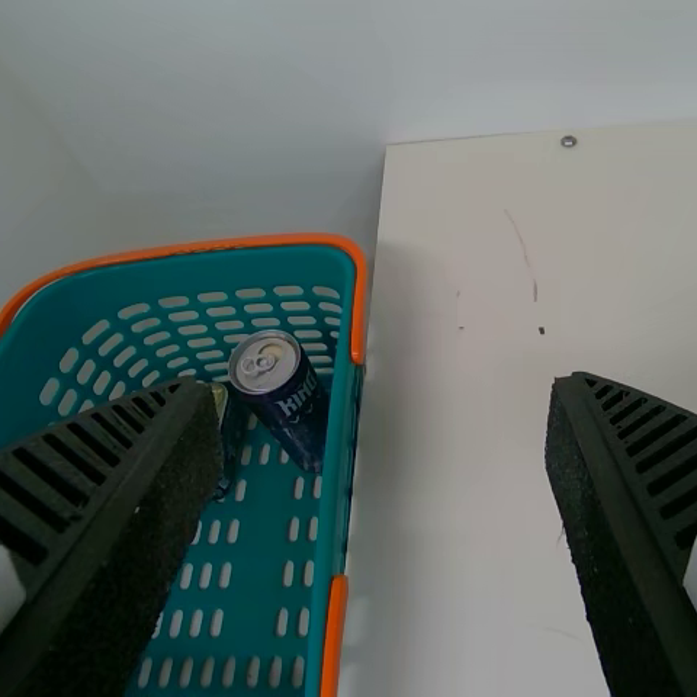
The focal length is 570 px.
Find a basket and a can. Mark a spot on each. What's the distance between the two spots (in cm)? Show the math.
Basket: pixel (106, 327), depth ≈ 47.7 cm
Can: pixel (270, 371), depth ≈ 40.6 cm
Offset in the image plane ≈ 16.2 cm
Depth offset = 47.7 − 40.6 = 7.1 cm
Distance = √(offset in the image plane² + depth offset²) = √(16.2² + 7.1²) = 17.7 cm
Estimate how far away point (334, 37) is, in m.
0.462
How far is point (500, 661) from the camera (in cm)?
30.0
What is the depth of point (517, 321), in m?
0.415
